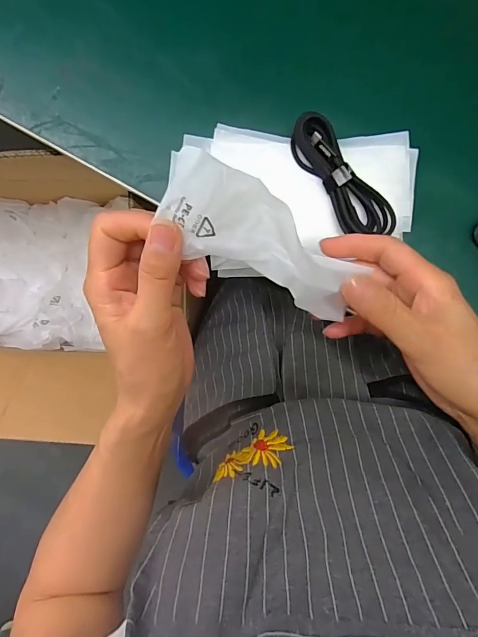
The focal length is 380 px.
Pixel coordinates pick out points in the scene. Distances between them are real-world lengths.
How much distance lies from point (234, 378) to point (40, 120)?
30.5 centimetres

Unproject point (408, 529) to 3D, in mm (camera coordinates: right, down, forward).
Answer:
(97, 121, 218)

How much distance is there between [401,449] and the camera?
0.865 ft

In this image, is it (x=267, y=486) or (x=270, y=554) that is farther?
(x=267, y=486)

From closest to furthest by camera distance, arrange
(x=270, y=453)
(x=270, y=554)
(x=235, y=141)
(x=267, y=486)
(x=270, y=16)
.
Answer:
(x=270, y=554), (x=267, y=486), (x=270, y=453), (x=235, y=141), (x=270, y=16)

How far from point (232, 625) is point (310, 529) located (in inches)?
2.55

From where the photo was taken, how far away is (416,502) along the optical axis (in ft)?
0.756

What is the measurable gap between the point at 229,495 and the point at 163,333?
112 mm

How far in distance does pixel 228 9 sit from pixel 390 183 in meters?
0.728

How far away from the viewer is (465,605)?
178mm

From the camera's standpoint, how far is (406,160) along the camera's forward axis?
12.22 inches

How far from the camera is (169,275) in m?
0.199

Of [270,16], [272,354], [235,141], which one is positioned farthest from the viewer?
[270,16]

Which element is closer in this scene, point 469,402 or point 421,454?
point 469,402

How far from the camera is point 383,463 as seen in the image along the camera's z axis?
25.7cm

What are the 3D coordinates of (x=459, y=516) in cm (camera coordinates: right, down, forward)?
(12.7, 11.4, 21.8)

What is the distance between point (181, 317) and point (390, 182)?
0.672 feet

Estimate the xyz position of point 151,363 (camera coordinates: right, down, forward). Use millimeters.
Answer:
(-48, 24, 207)

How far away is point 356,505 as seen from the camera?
23.7cm

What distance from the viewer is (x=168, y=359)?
21.2 cm

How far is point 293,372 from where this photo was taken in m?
0.373

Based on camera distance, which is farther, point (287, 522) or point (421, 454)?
point (421, 454)

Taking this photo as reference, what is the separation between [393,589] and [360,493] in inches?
2.34
